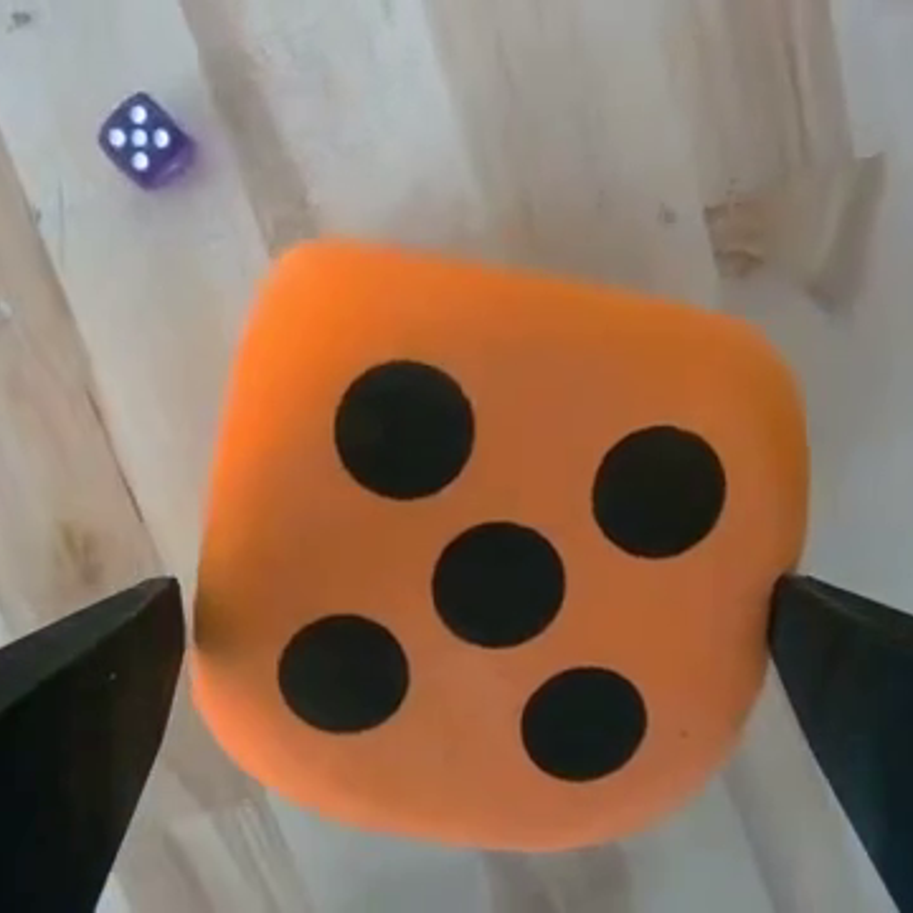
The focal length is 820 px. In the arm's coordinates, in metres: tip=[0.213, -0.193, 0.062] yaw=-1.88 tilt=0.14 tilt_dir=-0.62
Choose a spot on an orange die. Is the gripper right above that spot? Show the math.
Orange die: at (500, 609)
Where the gripper would land: (483, 606)
Error right in the image: about 0.001 m
Error up in the image: about 0.003 m
Image right, in the arm's axes = (cos(yaw), sin(yaw)) = (cos(-1.88), sin(-1.88)) = (-0.304, -0.953)
Image up, in the arm's axes = (-sin(yaw), cos(yaw)) = (0.953, -0.304)
Move = error right * image right + error up * image up = 0.001 * (-0.304, -0.953) + 0.003 * (0.953, -0.304) = (0.003, -0.002) m
New position = tip + move = (0.213, -0.193) + (0.003, -0.002) = (0.216, -0.195) m
Distance to move = sqrt(0.003^2 + (-0.002)^2) = 0.004 m
Lined up (within 0.02 m)? 0.004 < 0.02, so yes
